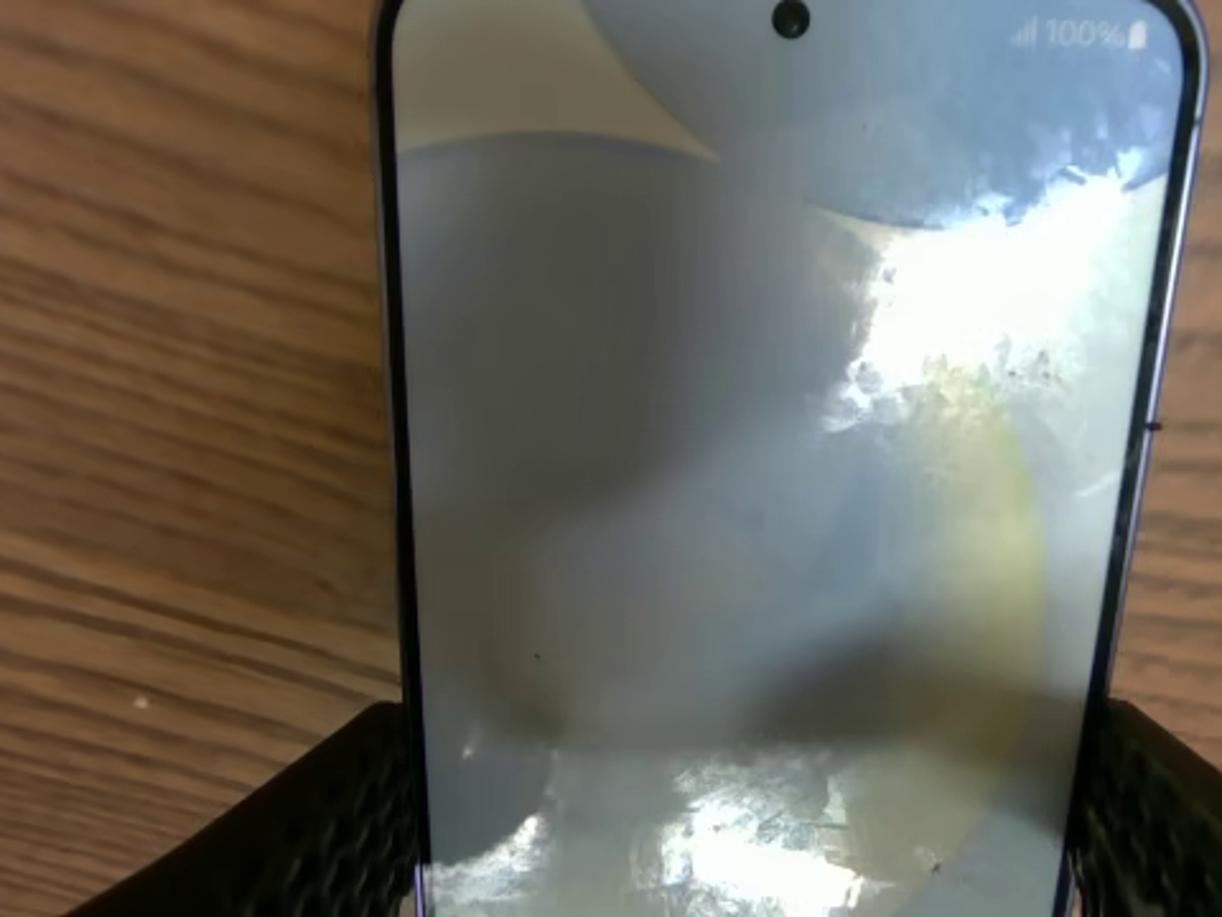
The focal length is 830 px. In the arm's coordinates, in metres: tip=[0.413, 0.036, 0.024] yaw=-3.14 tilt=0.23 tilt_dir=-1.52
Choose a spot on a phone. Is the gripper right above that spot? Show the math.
Phone: pixel (785, 225)
Where the gripper would land: (715, 753)
Offset right in the image ≈ 0.006 m
Offset up in the image ≈ 0.058 m
Image right, in the arm's axes = (cos(yaw), sin(yaw)) = (cos(-3.14), sin(-3.14)) = (-1.000, -0.002)
Image up, in the arm's axes = (-sin(yaw), cos(yaw)) = (0.002, -1.000)
Move = offset right * image right + offset up * image up = 0.006 * (-1.000, -0.002) + 0.058 * (0.002, -1.000) = (-0.006, -0.058) m
New position = tip + move = (0.413, 0.036) + (-0.006, -0.058) = (0.407, -0.022) m
Distance to move = sqrt((-0.006)^2 + (-0.058)^2) = 0.058 m
Lined up (within 0.02 m)? 0.058 >= 0.02, so no
